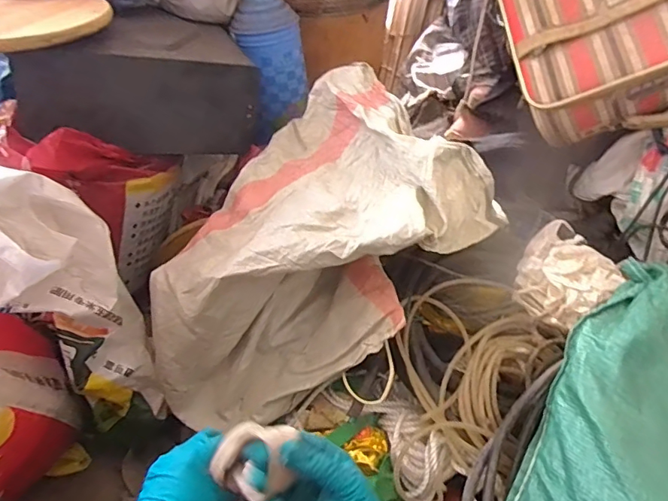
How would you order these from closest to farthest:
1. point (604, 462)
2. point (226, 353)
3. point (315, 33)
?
point (604, 462), point (226, 353), point (315, 33)

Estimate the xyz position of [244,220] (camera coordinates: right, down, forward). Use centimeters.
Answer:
(-15.8, -5.2, 82.7)

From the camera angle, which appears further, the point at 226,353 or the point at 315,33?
the point at 315,33

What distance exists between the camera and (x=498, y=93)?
106.1 cm

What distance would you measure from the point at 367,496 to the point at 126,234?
2.391ft

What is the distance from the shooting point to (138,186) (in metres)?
0.877

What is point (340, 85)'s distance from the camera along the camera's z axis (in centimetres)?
89.7

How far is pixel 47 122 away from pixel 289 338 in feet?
1.865

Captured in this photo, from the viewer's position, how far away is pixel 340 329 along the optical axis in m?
0.834

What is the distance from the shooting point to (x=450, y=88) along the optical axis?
117.1cm

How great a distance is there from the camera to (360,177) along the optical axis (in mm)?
820

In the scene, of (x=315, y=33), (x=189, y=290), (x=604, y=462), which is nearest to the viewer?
(x=604, y=462)

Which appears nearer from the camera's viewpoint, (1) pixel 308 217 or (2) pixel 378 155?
(1) pixel 308 217

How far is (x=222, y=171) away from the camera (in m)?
1.104

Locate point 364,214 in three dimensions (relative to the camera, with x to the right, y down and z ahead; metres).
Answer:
(0.048, -0.057, 0.761)

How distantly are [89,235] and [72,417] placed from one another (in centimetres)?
38.8

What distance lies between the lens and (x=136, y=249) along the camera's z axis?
0.957 metres

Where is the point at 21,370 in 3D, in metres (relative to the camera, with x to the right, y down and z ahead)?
(-0.484, 0.186, 0.721)

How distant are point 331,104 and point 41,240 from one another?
21.60 inches

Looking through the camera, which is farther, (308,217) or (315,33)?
(315,33)

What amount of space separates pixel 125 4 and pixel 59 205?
46.1cm

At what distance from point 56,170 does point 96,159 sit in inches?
3.63

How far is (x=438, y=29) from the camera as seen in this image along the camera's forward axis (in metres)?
1.267
